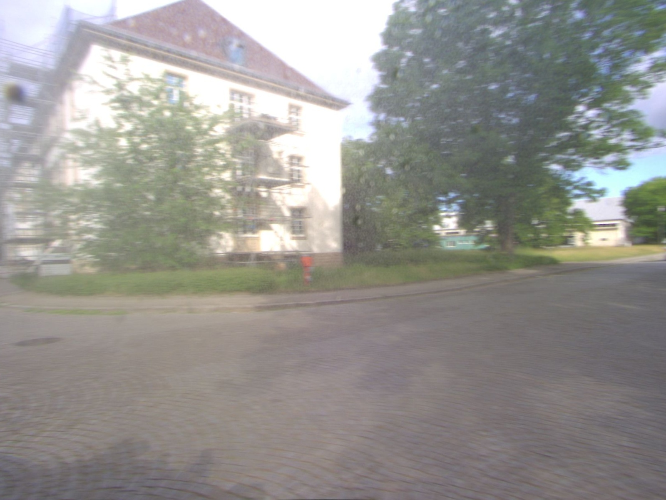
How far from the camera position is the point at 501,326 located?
738cm

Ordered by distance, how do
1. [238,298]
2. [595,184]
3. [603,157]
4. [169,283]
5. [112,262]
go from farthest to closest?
[603,157]
[595,184]
[112,262]
[169,283]
[238,298]

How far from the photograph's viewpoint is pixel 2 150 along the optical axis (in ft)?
91.7

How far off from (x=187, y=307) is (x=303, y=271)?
5.32 metres

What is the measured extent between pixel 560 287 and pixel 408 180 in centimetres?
1027

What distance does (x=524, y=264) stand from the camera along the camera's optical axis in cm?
2289

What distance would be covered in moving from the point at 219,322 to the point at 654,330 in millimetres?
8273

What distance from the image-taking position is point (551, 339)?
6450mm

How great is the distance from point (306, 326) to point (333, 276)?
772cm

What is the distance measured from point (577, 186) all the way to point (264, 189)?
20.2m

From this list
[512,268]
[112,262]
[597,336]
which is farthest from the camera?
[512,268]

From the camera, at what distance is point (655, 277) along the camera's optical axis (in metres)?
17.6

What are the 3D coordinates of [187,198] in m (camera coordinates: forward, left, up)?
(17.75, 6.34, 2.14)

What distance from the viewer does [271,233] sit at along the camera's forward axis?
27261mm

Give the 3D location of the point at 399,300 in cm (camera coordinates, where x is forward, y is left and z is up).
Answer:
(1188, -192, -140)

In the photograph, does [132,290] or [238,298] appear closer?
[238,298]

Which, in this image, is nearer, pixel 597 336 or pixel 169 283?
pixel 597 336

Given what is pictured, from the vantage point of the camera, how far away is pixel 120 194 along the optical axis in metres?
15.1

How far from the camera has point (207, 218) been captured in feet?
56.8

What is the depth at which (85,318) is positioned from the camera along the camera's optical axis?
31.4ft

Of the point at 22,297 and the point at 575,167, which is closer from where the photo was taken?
the point at 22,297

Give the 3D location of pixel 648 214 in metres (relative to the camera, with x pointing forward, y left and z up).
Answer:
(81.12, -61.40, 6.59)

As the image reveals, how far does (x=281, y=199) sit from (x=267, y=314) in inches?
734
